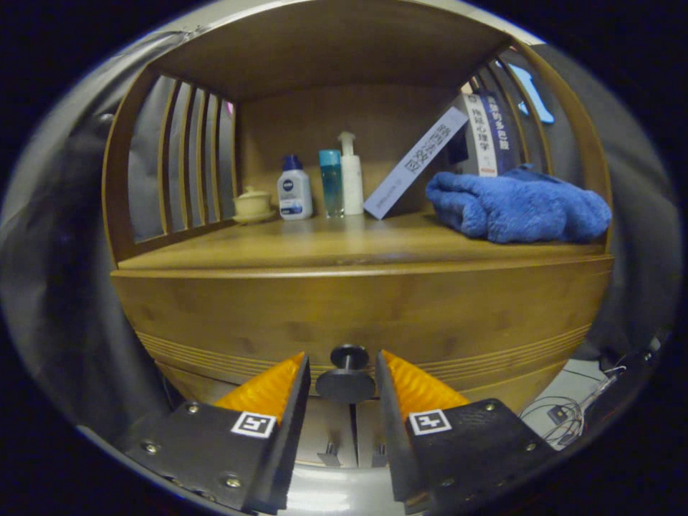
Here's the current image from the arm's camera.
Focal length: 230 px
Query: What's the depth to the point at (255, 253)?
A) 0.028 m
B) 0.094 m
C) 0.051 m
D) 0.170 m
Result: D
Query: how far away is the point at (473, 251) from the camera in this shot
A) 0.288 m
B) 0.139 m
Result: B
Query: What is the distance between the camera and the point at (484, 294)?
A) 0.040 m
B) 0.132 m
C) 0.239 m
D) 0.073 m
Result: B
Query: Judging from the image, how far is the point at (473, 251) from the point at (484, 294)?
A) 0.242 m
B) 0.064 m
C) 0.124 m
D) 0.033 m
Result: D
